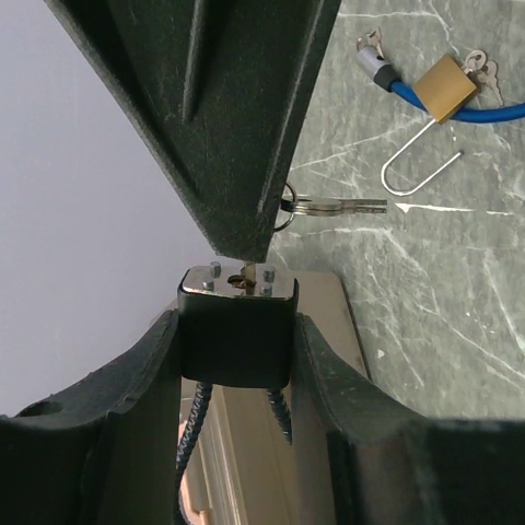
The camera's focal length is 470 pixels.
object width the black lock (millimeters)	32
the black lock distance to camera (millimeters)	128
